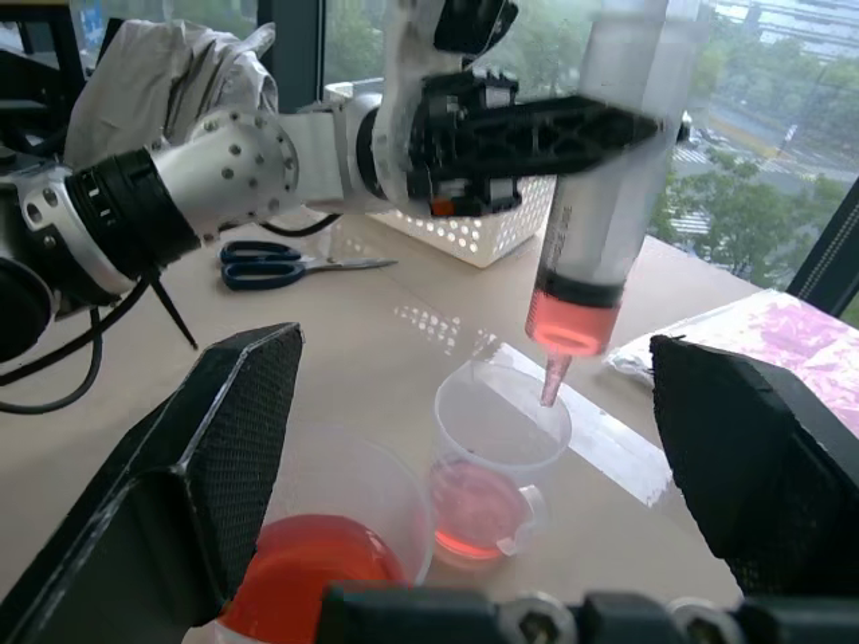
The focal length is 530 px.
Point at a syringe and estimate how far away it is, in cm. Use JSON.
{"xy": [646, 43], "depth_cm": 17.7}
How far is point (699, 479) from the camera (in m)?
0.083
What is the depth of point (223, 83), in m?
0.847
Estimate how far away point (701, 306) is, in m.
0.539
